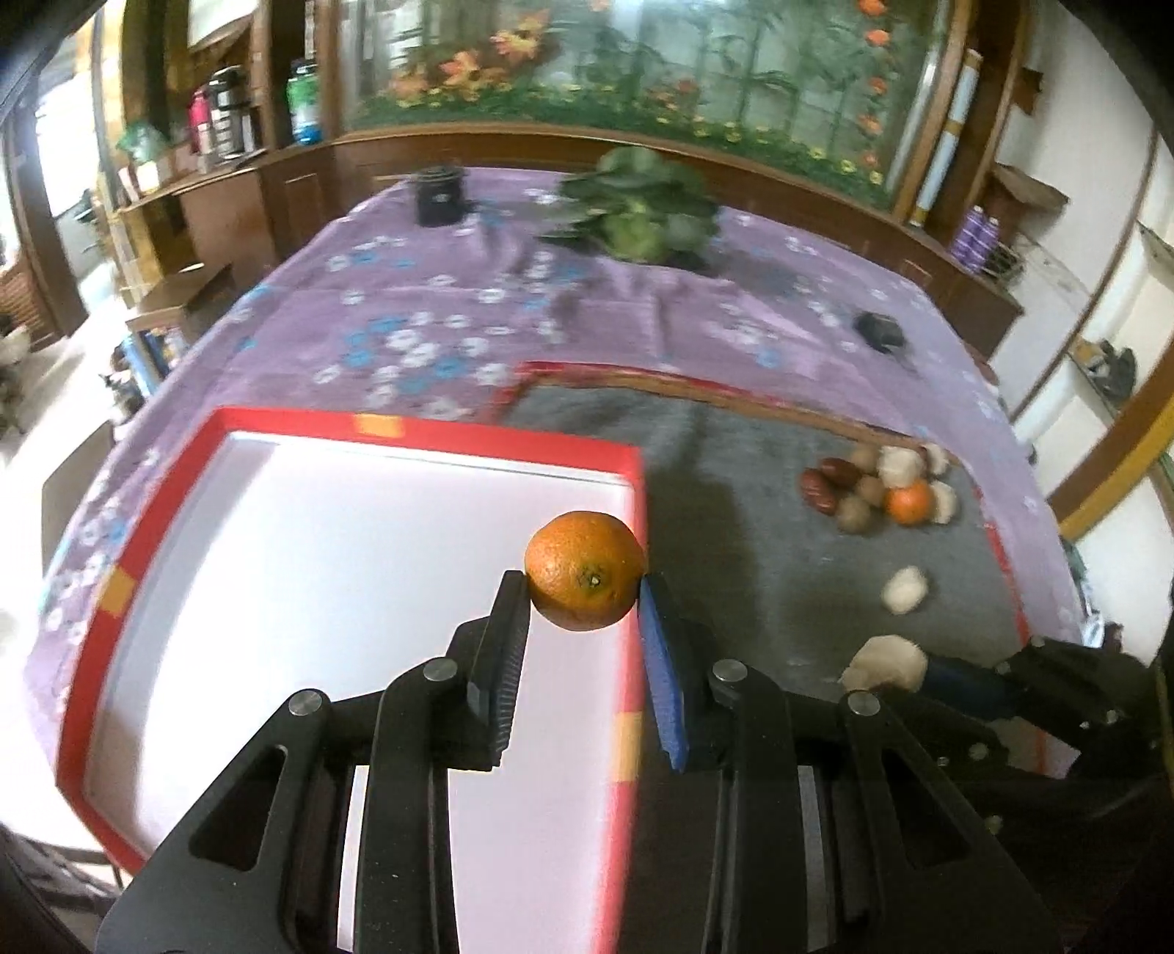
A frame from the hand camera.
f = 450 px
**If every pixel's x were replaced by width minus x, which side would the red-rimmed white tray @ (303, 548) land on, right or left?**
Right

**After the wrist spins the camera 360 degrees about its viewing axis, where does the purple flowered cloth @ (393, 316) appear, right or left?**
Left

